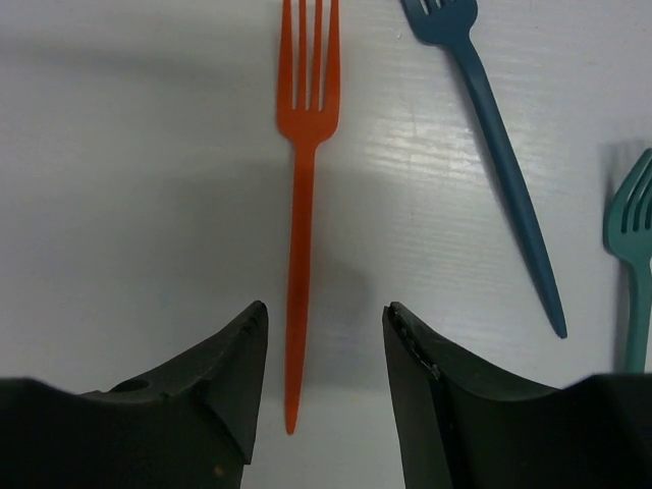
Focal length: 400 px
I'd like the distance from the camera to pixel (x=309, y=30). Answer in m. 0.138 meters
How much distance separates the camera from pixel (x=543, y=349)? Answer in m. 0.175 meters
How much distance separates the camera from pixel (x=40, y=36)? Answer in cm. 13.8 centimeters
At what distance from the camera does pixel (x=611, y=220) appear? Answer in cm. 15.6 centimeters
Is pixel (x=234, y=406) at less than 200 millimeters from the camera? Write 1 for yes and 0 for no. 1
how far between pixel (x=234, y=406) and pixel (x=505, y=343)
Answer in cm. 12.8 centimeters
